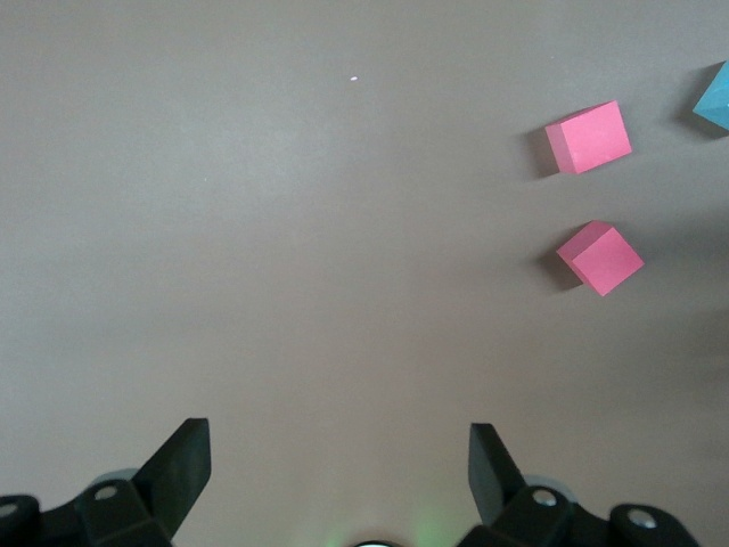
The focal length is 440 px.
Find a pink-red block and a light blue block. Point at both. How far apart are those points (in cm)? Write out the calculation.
Pink-red block: pixel (598, 255), depth ≈ 50.9 cm
Light blue block: pixel (712, 107), depth ≈ 48.3 cm
Gap in the image plane ≈ 19.7 cm
Depth gap = 50.9 - 48.3 = 2.6 cm
Distance = √(gap in the image plane² + depth gap²) = √(19.7² + 2.6²) = 19.9 cm
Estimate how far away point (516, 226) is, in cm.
56.7
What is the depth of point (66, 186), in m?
0.605
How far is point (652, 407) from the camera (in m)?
0.612
